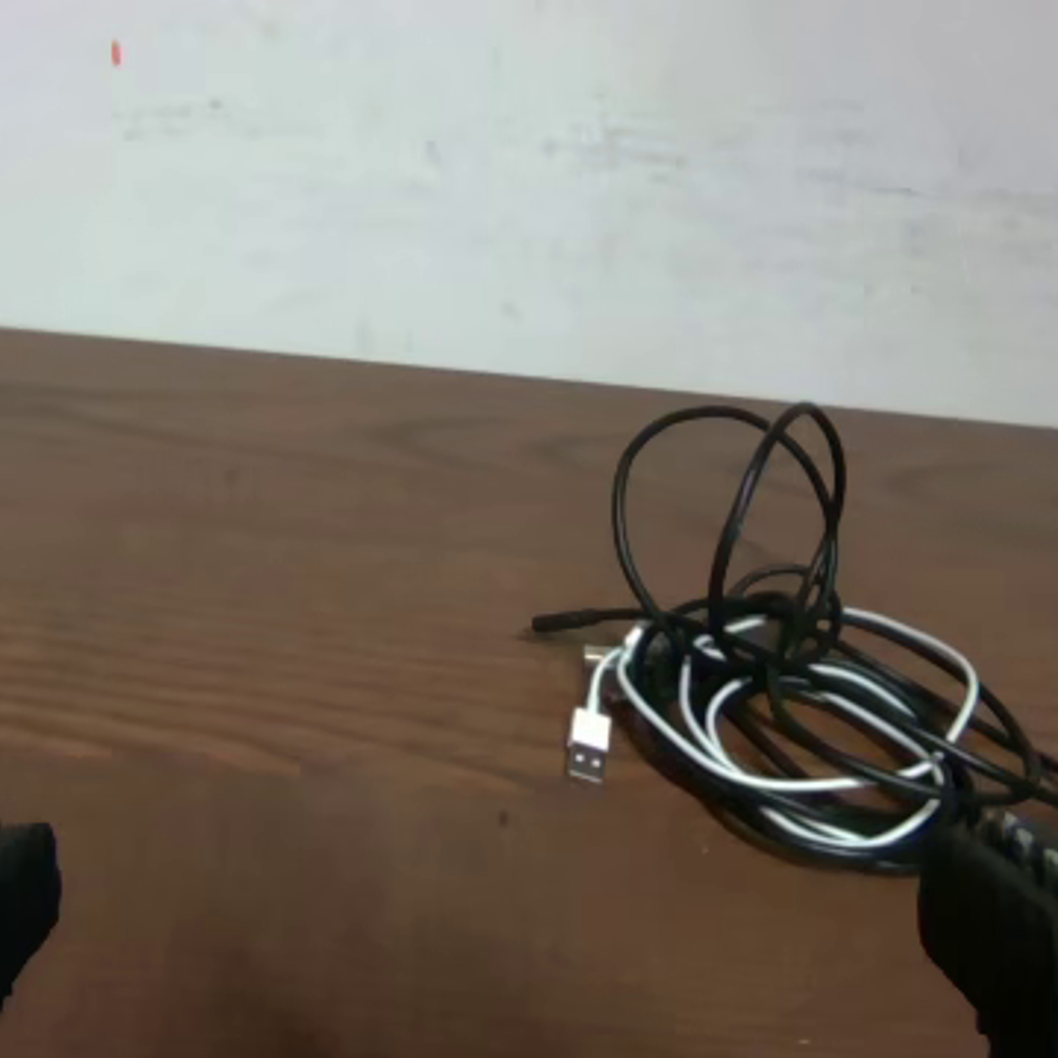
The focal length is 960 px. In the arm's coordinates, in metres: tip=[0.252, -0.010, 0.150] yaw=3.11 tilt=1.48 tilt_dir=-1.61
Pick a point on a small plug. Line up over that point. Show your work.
Small plug: at (589, 739)
Going straight down, the gripper lands: below the picture
Offset right in the picture ≈ 0.049 m
Offset up in the picture ≈ 0.180 m
Picture right, in the arm's axes = (cos(yaw), sin(yaw)) = (cos(3.11), sin(3.11)) = (-1.000, 0.032)
Picture up, in the arm's axes = (-sin(yaw), cos(yaw)) = (-0.032, -1.000)
Move = offset right * picture right + offset up * picture up = 0.049 * (-1.000, 0.032) + 0.180 * (-0.032, -1.000) = (-0.055, -0.178) m
Target = tip + move = (0.252, -0.010) + (-0.055, -0.178) = (0.197, -0.188) m
Distance to move = sqrt((-0.055)^2 + (-0.178)^2) = 0.186 m
Lined up before the move (within 0.02 m)? 0.186 >= 0.02, so no
